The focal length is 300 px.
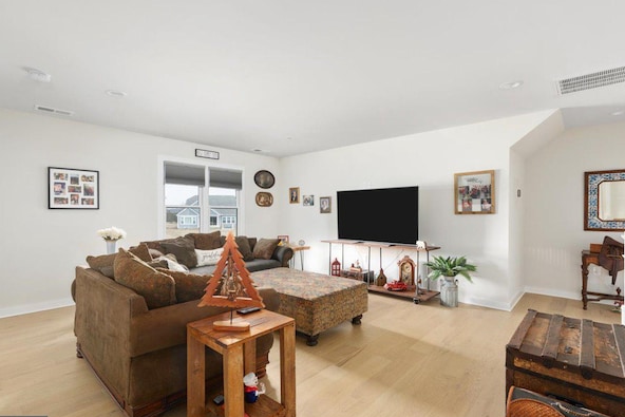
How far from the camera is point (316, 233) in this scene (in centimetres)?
624

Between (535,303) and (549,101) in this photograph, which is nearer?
(549,101)

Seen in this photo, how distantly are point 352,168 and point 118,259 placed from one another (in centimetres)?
434

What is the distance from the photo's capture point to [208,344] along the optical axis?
1573 mm

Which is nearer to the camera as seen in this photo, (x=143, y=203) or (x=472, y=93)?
(x=472, y=93)

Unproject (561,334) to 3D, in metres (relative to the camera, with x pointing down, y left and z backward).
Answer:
(0.78, -1.54, -1.82)

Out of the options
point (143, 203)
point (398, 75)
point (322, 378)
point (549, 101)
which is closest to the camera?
point (322, 378)

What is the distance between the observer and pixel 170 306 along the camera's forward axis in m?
1.80

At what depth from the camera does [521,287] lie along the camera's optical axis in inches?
184

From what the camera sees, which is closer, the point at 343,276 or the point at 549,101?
the point at 549,101

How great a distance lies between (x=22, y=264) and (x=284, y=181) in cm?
457

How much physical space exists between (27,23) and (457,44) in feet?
9.84

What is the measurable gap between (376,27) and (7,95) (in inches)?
156

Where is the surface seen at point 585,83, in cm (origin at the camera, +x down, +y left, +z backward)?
(-119, -262, -288)

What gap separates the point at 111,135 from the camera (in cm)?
450

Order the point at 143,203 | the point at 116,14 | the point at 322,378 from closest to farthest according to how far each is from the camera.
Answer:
the point at 116,14
the point at 322,378
the point at 143,203

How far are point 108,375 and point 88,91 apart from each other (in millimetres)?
2793

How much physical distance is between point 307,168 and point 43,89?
4.28m

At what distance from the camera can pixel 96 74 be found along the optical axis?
273 centimetres

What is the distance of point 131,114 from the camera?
3851mm

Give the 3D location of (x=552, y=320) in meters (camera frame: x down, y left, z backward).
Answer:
(0.76, -1.62, -1.99)

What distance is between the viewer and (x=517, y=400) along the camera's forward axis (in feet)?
4.71

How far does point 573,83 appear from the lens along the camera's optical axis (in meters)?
2.88
